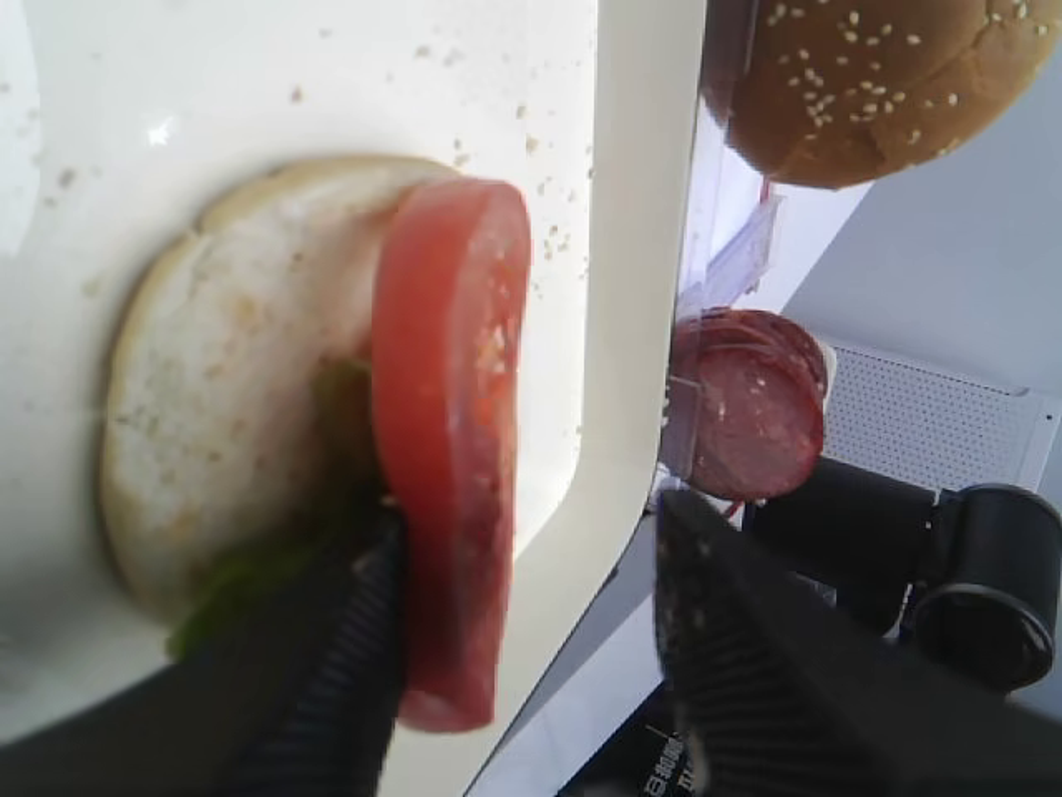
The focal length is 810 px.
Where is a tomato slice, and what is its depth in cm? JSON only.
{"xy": [455, 258], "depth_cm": 10.7}
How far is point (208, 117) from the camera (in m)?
0.108
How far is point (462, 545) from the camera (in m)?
0.112
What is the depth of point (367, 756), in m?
0.090
